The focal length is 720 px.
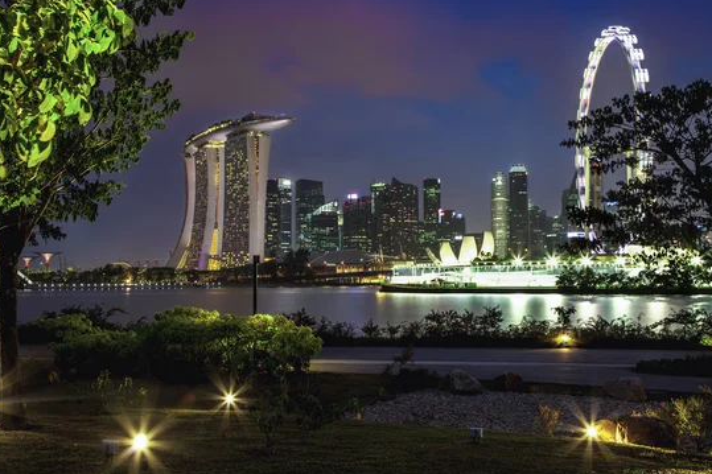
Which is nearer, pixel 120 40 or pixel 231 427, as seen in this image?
pixel 120 40

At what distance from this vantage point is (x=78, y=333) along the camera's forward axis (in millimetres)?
14661

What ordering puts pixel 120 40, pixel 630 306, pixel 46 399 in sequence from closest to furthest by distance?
pixel 120 40, pixel 46 399, pixel 630 306

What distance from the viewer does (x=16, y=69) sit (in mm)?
3347

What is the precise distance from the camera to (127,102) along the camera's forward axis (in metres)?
8.41

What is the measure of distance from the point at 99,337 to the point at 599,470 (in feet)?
30.8

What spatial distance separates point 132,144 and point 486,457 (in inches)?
209

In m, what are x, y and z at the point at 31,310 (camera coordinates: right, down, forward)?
(-31.19, 7.10, 69.03)

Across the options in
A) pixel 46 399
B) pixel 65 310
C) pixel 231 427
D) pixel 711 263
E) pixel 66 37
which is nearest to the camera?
pixel 66 37

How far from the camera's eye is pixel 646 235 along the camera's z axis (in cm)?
1430

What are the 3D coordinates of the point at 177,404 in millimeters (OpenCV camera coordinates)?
(-2507, 2359, 10100)

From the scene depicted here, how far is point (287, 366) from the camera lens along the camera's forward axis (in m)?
11.8

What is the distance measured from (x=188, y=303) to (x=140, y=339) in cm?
6848

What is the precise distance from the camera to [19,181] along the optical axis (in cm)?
580

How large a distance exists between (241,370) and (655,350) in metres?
11.3

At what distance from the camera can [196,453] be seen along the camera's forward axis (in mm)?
6329

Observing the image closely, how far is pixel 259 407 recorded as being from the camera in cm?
667

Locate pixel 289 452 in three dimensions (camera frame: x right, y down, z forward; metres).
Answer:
(-0.59, 1.93, 6.44)

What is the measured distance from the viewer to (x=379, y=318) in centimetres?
4756

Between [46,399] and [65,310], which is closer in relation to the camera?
[46,399]

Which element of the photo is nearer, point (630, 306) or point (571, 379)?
point (571, 379)

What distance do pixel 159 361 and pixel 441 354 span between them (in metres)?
7.53

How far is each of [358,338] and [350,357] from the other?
343 cm
